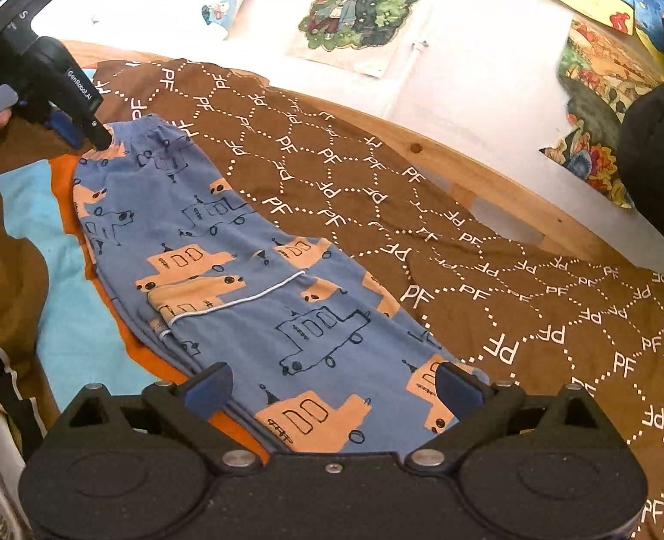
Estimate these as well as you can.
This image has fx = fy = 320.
I want to know how far the surface at (311, 337) is from the camera.
A. 46 centimeters
B. 10 centimeters
C. 22 centimeters
C
Let me know whether the surface at (394, 72) is farther from the camera than 100 centimeters.
A. Yes
B. No
B
what is distance of the surface at (557, 391) to the camera
A. 22 centimeters
B. 13 centimeters
A
I'd like to know the distance between the surface at (311, 337) and the surface at (495, 171).
A. 8 centimeters
B. 15 centimeters
C. 44 centimeters
D. 25 centimeters
C
For this image, is the surface at (185, 222) less than 20 centimeters away from the camera?
A. Yes
B. No
B
How much farther off is the surface at (150, 155) than the surface at (355, 415)?
A. 7 centimeters
B. 11 centimeters
B
Give me the direct distance from the surface at (355, 415) to the surface at (394, 72).
A. 125 centimeters
B. 63 centimeters
B
